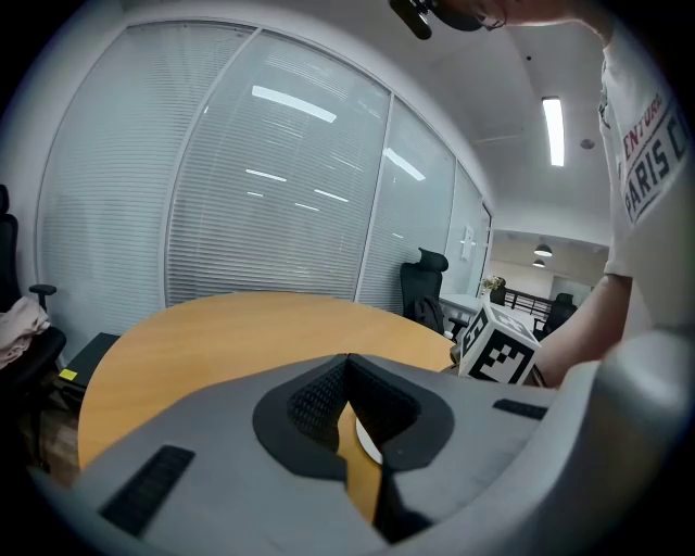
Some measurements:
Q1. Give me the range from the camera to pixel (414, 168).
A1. Depth: 116.6 centimeters.

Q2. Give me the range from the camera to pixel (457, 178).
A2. Depth: 158.6 centimeters.

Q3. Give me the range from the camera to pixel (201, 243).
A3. Depth: 59.7 centimeters.

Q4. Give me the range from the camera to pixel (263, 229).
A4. Depth: 73.7 centimeters.

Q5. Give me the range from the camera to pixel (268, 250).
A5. Depth: 77.2 centimeters.

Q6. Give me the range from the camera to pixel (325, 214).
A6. Depth: 88.4 centimeters.

